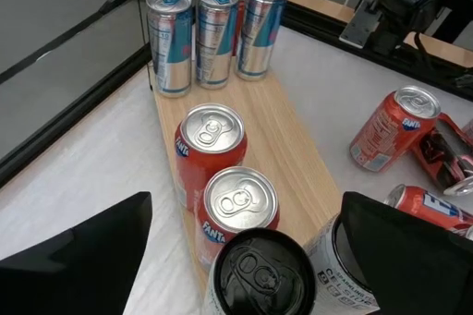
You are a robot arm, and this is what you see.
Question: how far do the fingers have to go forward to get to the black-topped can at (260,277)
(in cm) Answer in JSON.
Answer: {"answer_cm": 2.7}

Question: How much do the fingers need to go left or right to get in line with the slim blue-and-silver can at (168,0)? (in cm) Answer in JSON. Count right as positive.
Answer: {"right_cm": -6.6}

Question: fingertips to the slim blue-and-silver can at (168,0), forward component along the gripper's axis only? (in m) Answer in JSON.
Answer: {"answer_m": 0.280}

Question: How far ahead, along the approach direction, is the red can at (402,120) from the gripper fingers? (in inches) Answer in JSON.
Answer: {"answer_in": 10.0}

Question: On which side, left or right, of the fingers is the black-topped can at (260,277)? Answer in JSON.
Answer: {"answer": "right"}

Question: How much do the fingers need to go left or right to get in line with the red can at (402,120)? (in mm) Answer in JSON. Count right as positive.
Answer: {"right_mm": 212}

